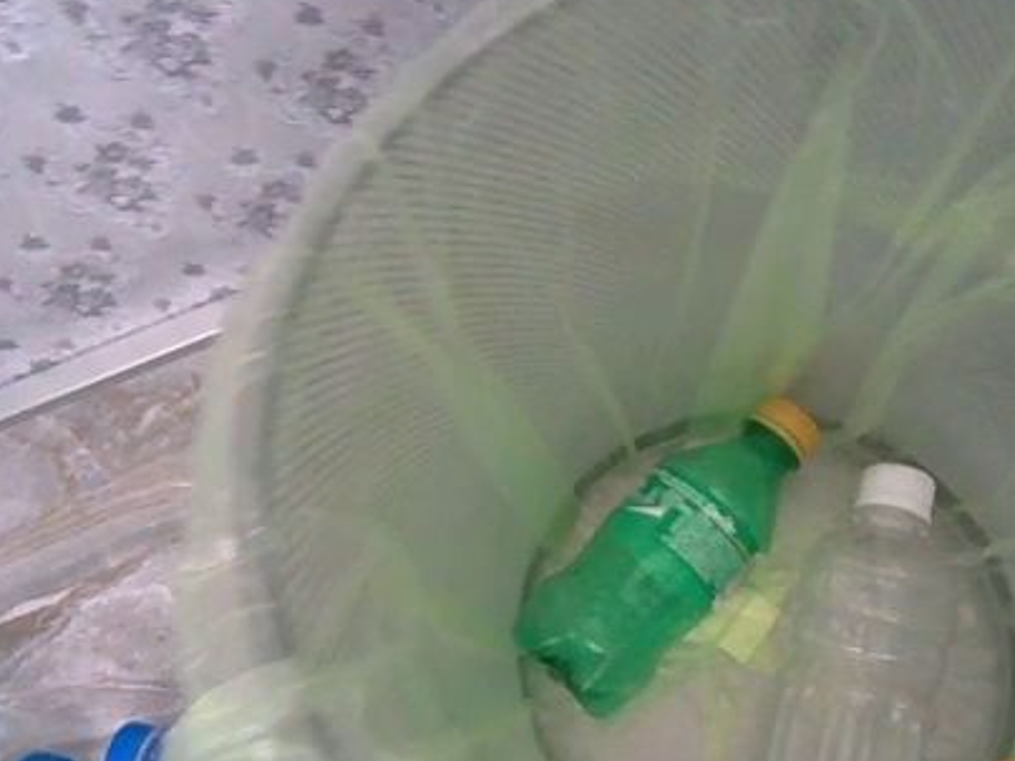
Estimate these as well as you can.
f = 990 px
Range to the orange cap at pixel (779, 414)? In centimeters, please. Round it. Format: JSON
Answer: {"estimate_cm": 44}
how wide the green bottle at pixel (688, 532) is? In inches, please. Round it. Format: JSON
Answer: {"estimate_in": 2}
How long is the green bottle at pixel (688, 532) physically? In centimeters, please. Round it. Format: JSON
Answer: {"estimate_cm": 16}
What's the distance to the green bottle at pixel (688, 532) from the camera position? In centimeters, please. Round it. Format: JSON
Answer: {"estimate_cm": 41}
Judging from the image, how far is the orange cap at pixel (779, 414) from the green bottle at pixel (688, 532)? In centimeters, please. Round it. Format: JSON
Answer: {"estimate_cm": 7}
